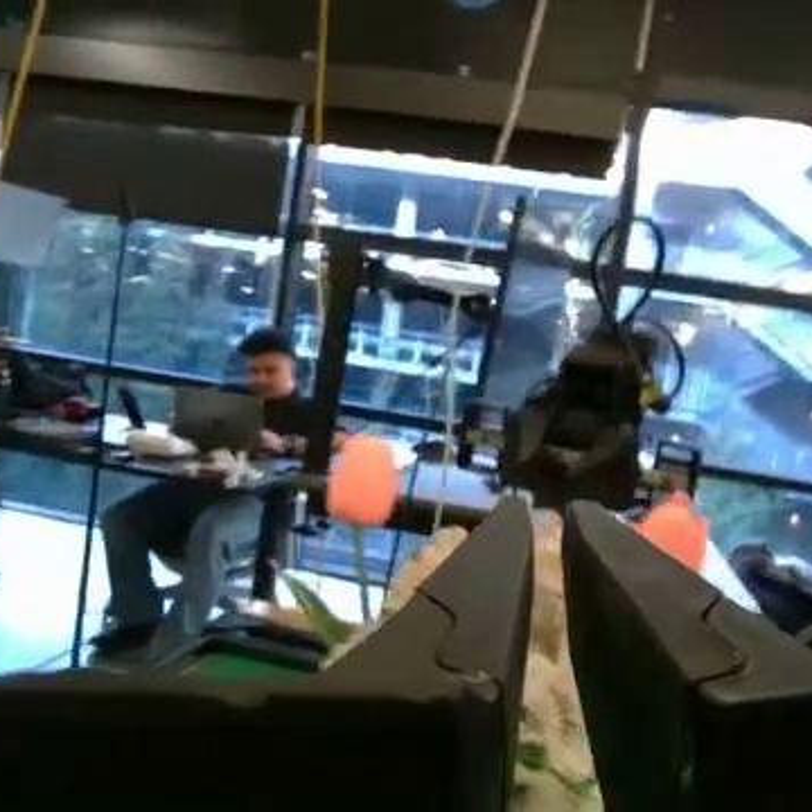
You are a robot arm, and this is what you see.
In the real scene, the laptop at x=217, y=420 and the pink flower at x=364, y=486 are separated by 2.3 m, point to point.
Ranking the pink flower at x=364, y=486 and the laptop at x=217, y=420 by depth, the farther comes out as the laptop.
